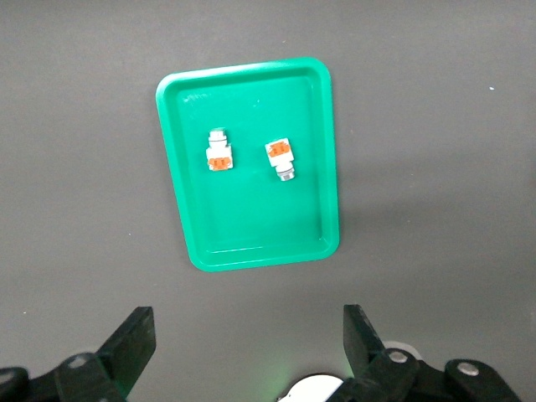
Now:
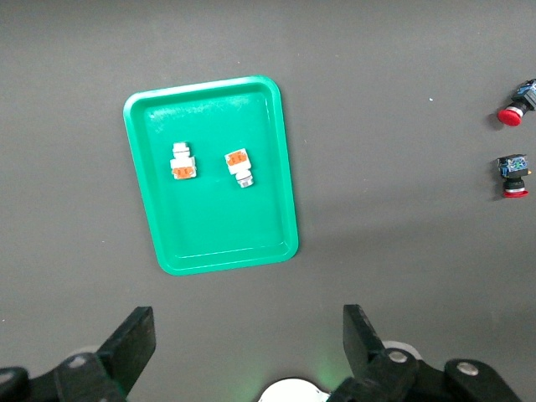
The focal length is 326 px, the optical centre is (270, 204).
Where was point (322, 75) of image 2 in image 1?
[375, 59]
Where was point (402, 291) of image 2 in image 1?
[441, 290]
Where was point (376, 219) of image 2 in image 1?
[421, 216]
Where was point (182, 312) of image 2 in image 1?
[212, 308]
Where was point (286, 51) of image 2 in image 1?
[337, 30]
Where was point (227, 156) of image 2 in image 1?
[268, 146]
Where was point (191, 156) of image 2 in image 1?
[228, 145]
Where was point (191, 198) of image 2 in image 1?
[226, 190]
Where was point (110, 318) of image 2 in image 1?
hidden
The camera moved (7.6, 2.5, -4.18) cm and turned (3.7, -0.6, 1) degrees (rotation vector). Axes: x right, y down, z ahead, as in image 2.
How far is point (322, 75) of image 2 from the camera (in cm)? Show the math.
Same point in image 1: (375, 59)
Lens distortion: small
Without the rotation = (375, 59) rotated by (-3.7, 0.6, -1) degrees = (374, 81)
Parallax in x = 374 - 322 = 52 px
Pixels from centre = 374 - 270 = 104 px
Depth = (focal length * move right - pixels from centre * move ahead) / parallax = (326 * 7.6 - 104 * (-4.18)) / 52 = (2477.6 - (-434.72)) / 52 = 2912.32 / 52 = 56.0 cm
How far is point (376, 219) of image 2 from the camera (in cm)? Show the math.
Same point in image 1: (421, 216)
Lens distortion: small
Without the rotation = (421, 216) rotated by (-3.7, 0.6, -1) degrees = (426, 235)
Parallax in x = 426 - 376 = 50 px
Pixels from centre = 426 - 270 = 156 px
Depth = (focal length * move right - pixels from centre * move ahead) / parallax = (326 * 7.6 - 156 * (-4.18)) / 50 = (2477.6 - (-652.08)) / 50 = 3129.68 / 50 = 62.6 cm
